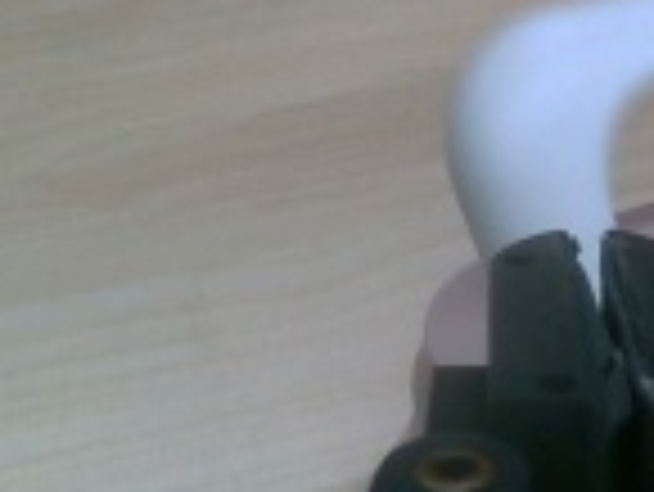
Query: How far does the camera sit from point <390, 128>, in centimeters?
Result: Roughly 36.1 cm
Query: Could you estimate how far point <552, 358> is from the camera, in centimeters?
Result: Roughly 8.3 cm
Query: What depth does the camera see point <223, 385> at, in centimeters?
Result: Roughly 32.3 cm
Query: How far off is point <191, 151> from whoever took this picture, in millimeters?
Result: Roughly 351 mm
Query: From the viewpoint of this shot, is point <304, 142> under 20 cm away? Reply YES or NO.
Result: NO
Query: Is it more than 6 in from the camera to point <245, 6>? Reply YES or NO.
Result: YES
